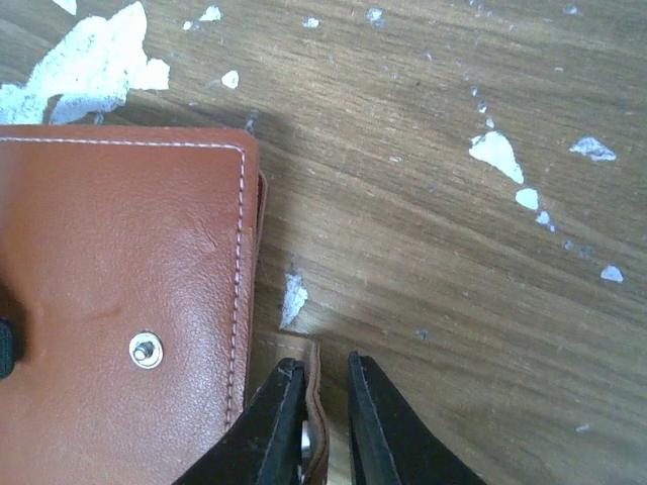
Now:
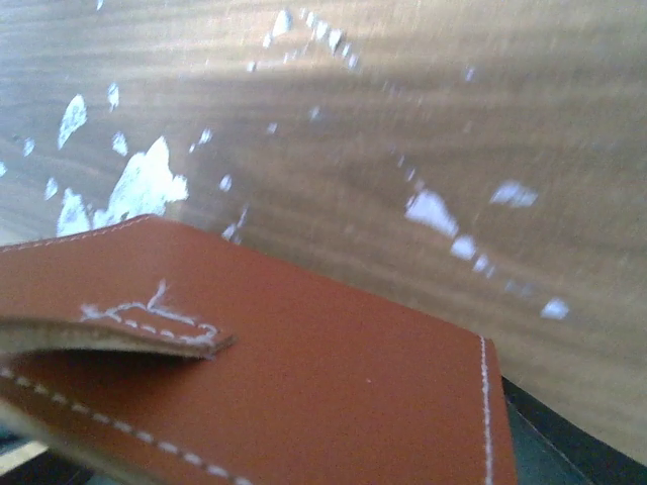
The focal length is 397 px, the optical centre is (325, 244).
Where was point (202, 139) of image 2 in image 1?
[206, 17]
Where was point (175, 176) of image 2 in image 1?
[151, 58]
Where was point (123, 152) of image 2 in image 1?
[71, 9]
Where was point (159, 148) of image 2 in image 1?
[132, 15]
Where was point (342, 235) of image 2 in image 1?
[383, 166]
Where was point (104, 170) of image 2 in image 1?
[32, 28]
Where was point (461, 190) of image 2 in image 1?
[538, 135]
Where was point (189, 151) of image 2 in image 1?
[182, 28]
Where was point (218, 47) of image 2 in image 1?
out of view
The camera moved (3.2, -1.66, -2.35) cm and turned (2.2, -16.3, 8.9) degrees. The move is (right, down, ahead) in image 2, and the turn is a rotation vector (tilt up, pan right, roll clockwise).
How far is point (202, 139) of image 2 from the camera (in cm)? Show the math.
In image 1: (206, 17)
Lens distortion: small
With the camera's turn undone = (206, 17) rotated by (-2.2, 16.3, -8.9) degrees = (293, 59)
Shift in x = 293 - 202 = 91 px
Pixels from centre = 293 - 325 = -32 px
Depth = (focal length × move right - pixels from centre × move ahead) / shift = (397 × 3.2 - (-32) × (-2.35)) / 91 = (1270.4 - 75.2) / 91 = 1195.2 / 91 = 13.1 cm
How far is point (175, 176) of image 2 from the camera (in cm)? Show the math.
In image 1: (151, 58)
Lens distortion: small
With the camera's turn undone = (151, 58) rotated by (-2.2, 16.3, -8.9) degrees = (253, 109)
Shift in x = 253 - 175 = 78 px
Pixels from centre = 253 - 325 = -72 px
Depth = (focal length × move right - pixels from centre × move ahead) / shift = (397 × 3.2 - (-72) × (-2.35)) / 78 = (1270.4 - 169.2) / 78 = 1101.2 / 78 = 14.1 cm
